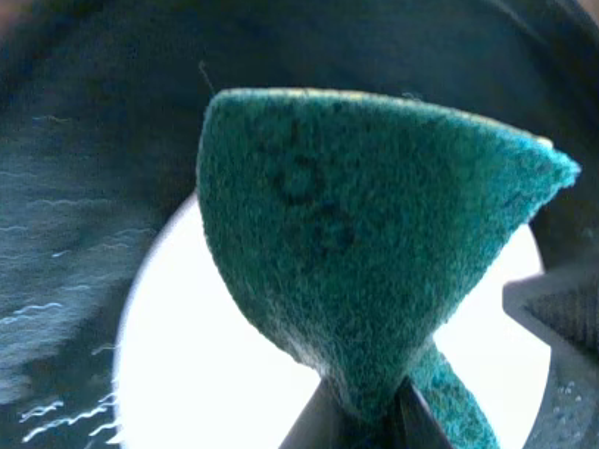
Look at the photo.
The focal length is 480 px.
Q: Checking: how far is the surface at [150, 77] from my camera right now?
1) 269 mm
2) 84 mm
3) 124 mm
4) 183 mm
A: 4) 183 mm
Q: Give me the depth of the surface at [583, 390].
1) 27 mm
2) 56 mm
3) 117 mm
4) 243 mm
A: 4) 243 mm
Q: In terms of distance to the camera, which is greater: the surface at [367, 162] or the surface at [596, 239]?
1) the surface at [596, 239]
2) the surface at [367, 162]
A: 1) the surface at [596, 239]
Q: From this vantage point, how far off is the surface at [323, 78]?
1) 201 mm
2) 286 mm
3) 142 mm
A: 1) 201 mm
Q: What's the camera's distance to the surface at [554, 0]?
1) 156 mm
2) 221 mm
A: 2) 221 mm
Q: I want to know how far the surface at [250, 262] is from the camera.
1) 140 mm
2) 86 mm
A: 2) 86 mm
